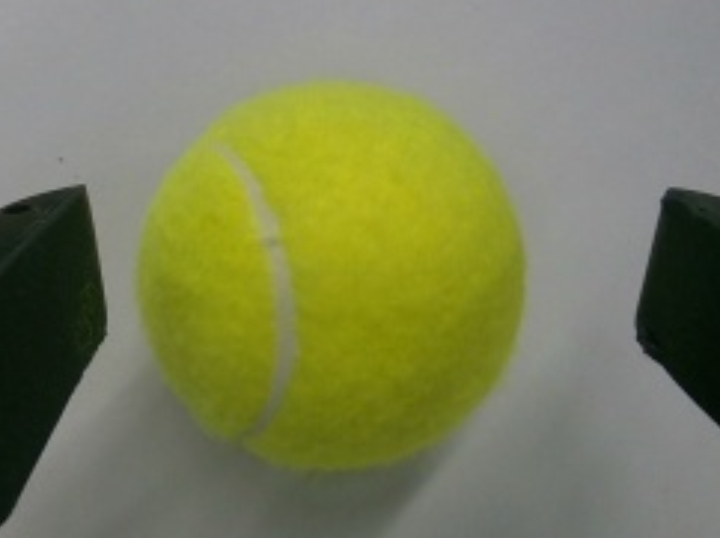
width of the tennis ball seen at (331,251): 5.9 cm
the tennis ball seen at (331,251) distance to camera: 8.4 cm
